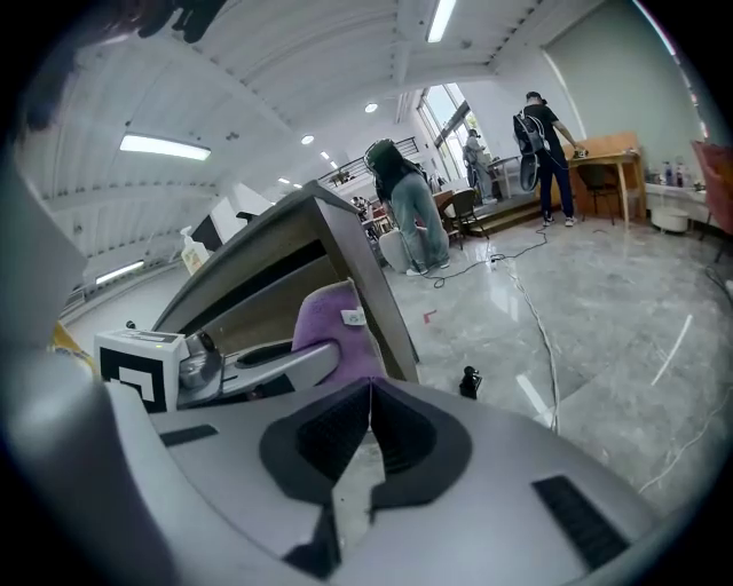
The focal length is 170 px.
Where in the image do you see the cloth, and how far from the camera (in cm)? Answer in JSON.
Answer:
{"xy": [333, 322], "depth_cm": 15.6}

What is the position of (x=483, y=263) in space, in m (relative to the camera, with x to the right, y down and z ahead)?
(1.052, -0.267, 1.429)

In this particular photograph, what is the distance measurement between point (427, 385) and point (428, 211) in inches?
58.10

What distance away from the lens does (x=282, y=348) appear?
0.530 ft

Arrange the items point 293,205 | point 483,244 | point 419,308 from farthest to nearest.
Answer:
point 483,244, point 419,308, point 293,205

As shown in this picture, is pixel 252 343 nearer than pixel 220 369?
No

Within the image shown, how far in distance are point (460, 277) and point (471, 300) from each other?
38.7 centimetres

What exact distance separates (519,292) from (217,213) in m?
5.001

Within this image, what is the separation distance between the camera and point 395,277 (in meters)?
2.039

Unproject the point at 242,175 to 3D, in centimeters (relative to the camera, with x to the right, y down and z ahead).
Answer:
(-248.9, -227.4, 252.2)

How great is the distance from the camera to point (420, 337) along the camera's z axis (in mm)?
992

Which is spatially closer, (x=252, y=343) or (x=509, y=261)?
(x=252, y=343)

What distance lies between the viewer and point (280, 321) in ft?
0.898

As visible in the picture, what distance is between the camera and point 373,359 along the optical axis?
16.7 cm

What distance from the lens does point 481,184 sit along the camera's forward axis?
273.3 centimetres

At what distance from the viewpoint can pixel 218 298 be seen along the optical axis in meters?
0.260

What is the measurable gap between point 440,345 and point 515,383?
0.416 meters

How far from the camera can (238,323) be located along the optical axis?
284 millimetres
